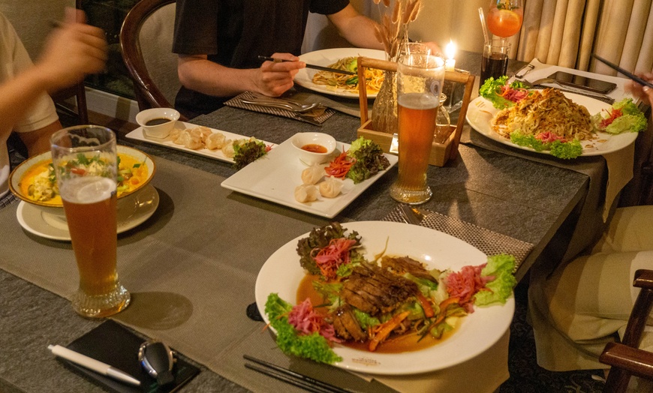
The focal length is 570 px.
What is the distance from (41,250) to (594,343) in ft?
4.84

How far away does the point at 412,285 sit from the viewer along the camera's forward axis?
1007 millimetres

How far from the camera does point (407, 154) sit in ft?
4.48

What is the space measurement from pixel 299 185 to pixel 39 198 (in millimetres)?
584

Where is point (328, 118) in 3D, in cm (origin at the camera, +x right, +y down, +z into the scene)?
(1, -26, 187)

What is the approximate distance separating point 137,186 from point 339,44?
6.95 feet

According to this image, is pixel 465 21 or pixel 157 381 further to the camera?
pixel 465 21

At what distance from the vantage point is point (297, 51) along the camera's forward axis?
272 cm

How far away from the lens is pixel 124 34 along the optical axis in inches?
89.7

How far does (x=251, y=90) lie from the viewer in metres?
2.06

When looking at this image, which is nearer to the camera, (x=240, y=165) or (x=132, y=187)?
(x=132, y=187)

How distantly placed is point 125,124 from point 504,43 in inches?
121

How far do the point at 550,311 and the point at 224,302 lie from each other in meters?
1.10

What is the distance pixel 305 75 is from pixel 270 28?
47 cm

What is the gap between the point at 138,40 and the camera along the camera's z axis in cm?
236

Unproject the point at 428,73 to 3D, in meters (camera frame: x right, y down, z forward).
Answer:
(0.23, -0.28, 1.31)

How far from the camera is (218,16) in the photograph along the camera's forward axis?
2352 mm

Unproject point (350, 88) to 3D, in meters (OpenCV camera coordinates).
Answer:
(0.08, -0.39, 2.03)

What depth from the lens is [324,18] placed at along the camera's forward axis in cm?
312

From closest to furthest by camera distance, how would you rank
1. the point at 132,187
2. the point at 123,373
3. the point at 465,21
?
the point at 123,373
the point at 132,187
the point at 465,21

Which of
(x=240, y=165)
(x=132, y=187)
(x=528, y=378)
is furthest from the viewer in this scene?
(x=528, y=378)

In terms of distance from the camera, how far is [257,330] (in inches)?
38.4

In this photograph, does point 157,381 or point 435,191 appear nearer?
point 157,381
